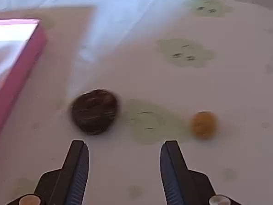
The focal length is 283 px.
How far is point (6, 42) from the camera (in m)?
0.357
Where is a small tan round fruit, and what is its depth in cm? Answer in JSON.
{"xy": [203, 123], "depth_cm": 22.6}
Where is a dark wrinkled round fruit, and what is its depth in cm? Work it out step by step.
Pixel: (94, 111)
Endpoints: (71, 121), (119, 105)
Span in the image = sqrt((119 - 71)^2 + (121 - 105)^2) = 51 px
Actual span ≈ 4.5 cm
Depth = focal length * actual span / span in the image = 283 * 4.5 / 51 = 25.0 cm
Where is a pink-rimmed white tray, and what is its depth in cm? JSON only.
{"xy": [11, 81], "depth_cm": 27.7}
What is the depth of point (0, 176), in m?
0.227
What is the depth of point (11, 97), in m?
0.281
